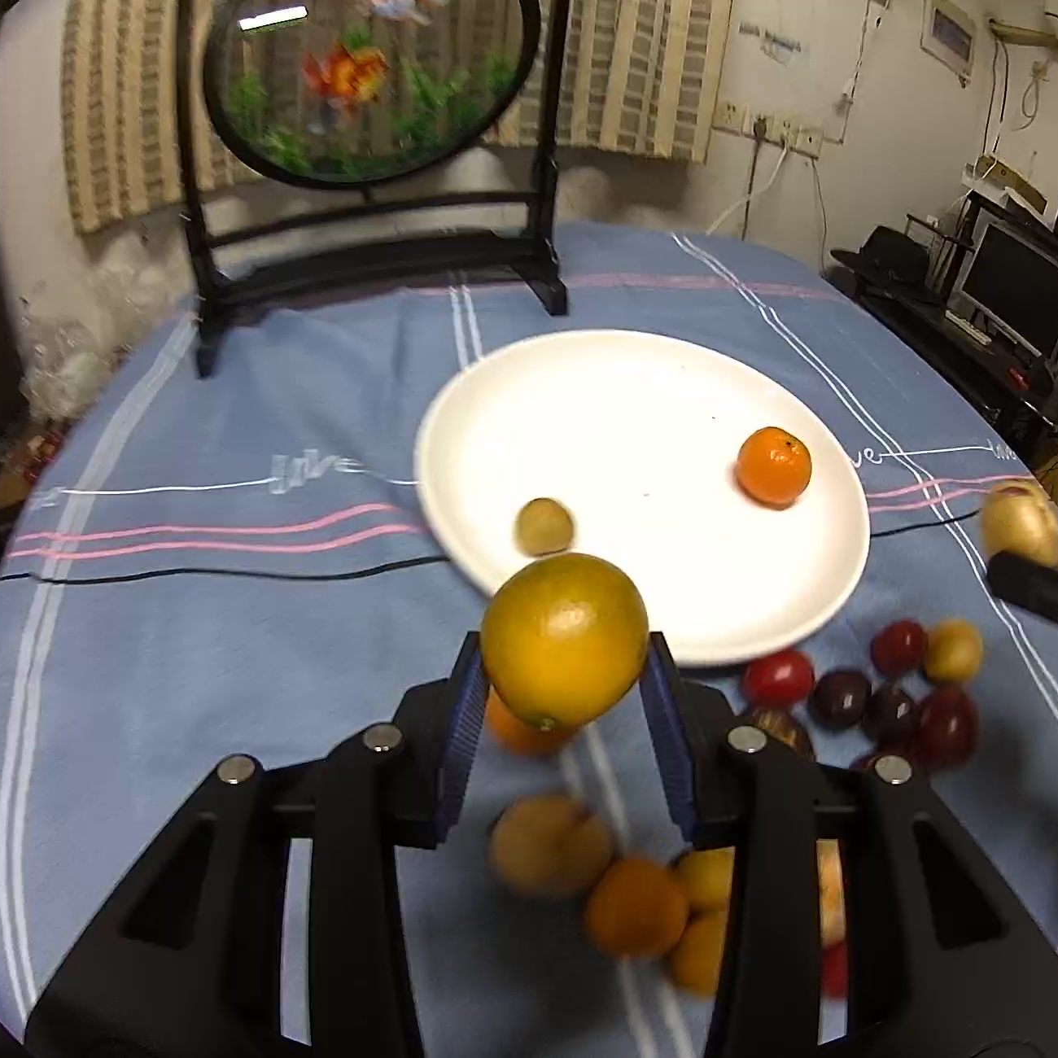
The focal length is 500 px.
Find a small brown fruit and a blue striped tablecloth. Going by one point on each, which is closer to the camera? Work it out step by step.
Small brown fruit: pixel (544, 527), depth ~ 23.0 cm
Blue striped tablecloth: pixel (238, 652), depth ~ 19.2 cm
Compare the depths: 19.2 < 23.0
Closer: blue striped tablecloth
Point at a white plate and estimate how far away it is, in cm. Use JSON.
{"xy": [644, 391], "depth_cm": 34.1}
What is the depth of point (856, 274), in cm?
106.3
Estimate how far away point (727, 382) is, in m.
0.34
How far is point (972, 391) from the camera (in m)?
0.80
